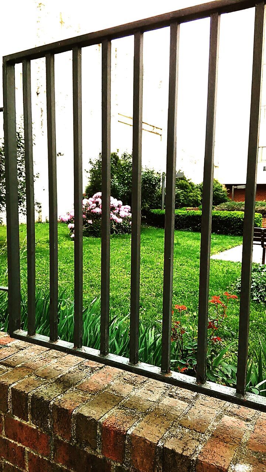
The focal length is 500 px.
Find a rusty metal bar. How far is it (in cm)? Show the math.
Position in the image: (208, 203)
Opposite edges: (200, 381), (217, 13)
Size in pixels = √((217 - 200)² + (381 - 13)²) = 368 px
Actual size ≈ 92.9 cm
Distance = focal length × actual size / size in pixels = 500 × 92.9 / 368 = 126.2 cm
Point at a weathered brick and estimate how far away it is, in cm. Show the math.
Position in the image: (94, 416)
Opposite edges: (79, 441), (109, 392)
Size in pixels = √((109 - 79)² + (441 - 392)²) = 57 px
Actual size ≈ 14.6 cm
Distance = focal length × actual size / size in pixels = 500 × 14.6 / 57 = 128.1 cm
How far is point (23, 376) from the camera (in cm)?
133.1
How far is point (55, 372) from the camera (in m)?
1.337
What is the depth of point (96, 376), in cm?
133.0
